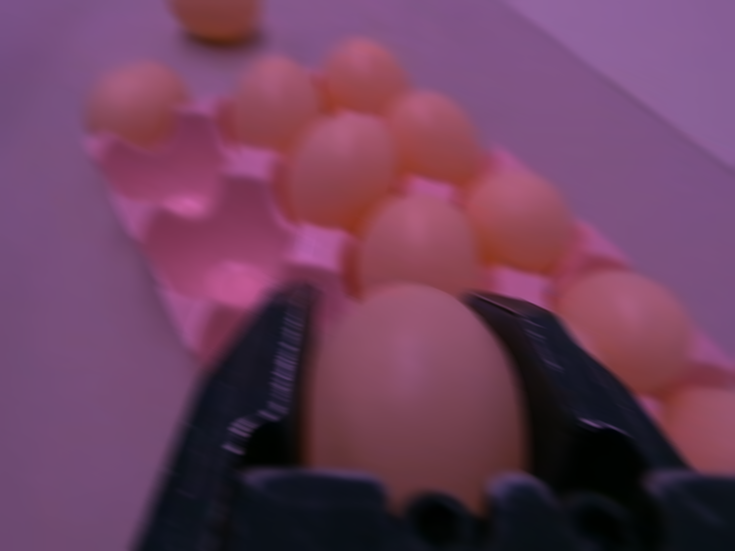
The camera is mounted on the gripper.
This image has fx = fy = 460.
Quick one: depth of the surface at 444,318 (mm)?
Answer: 77 millimeters
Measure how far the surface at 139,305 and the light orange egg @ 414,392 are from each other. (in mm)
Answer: 133 millimeters
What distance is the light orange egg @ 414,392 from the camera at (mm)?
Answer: 68 millimeters
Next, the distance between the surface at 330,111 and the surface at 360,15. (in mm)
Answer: 159 millimeters
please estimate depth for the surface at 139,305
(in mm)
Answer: 166 millimeters
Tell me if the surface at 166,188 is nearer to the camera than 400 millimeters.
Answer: Yes
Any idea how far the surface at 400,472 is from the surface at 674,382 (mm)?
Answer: 114 millimeters
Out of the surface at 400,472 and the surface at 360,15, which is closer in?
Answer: The surface at 400,472
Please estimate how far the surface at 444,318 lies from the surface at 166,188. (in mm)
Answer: 147 millimeters
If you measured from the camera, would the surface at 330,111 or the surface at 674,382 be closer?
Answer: The surface at 674,382
